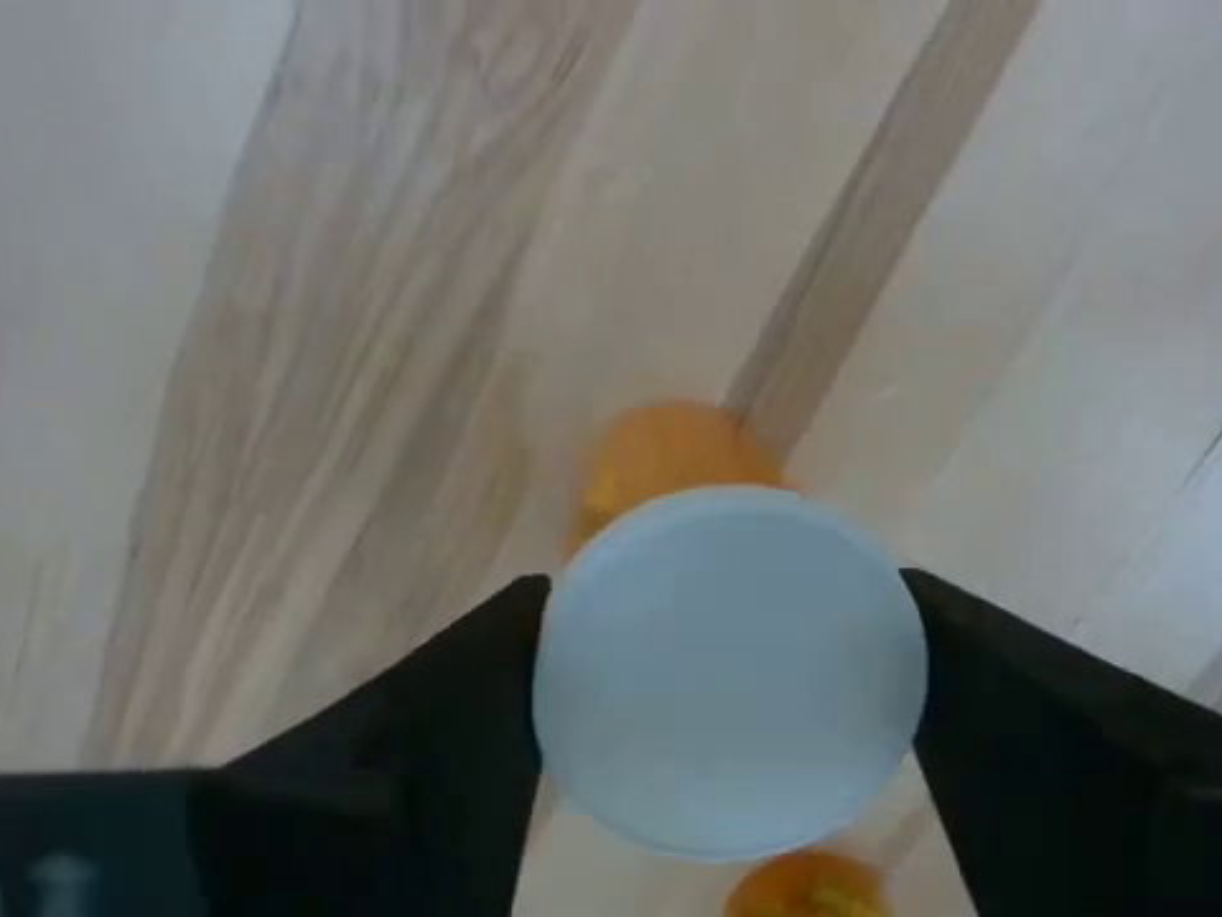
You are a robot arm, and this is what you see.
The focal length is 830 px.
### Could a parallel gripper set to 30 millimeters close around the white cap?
No.

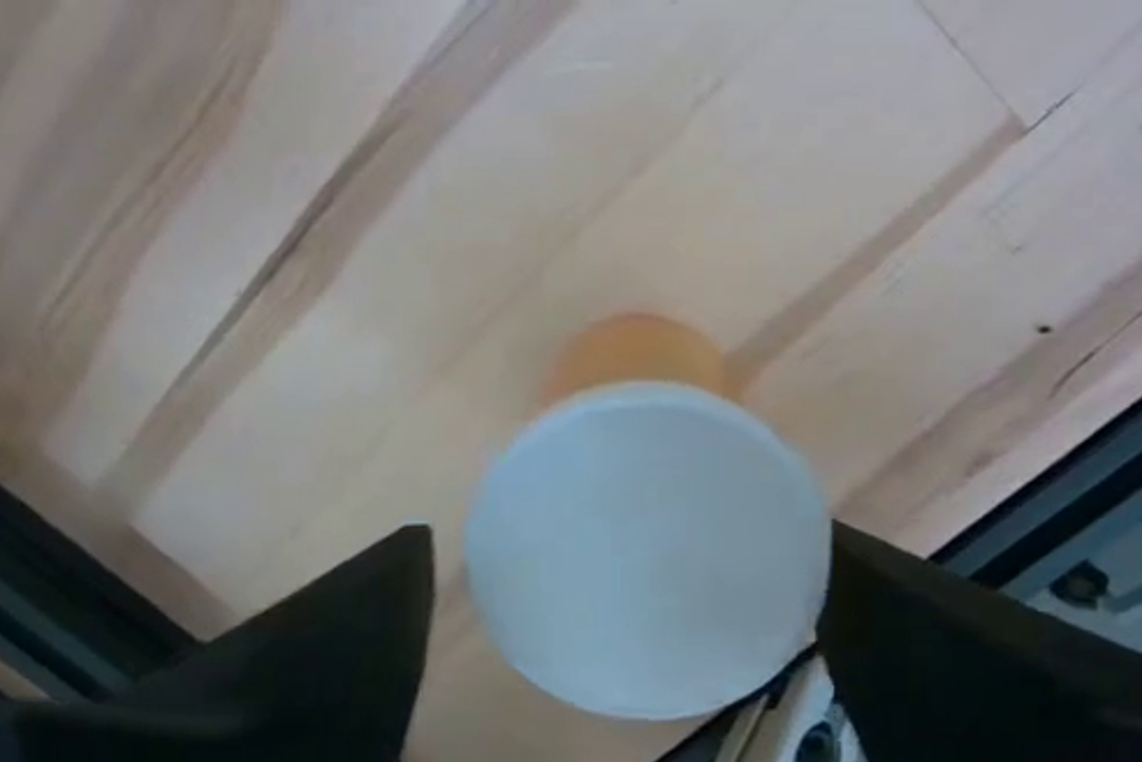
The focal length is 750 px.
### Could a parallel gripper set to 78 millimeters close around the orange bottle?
Yes.

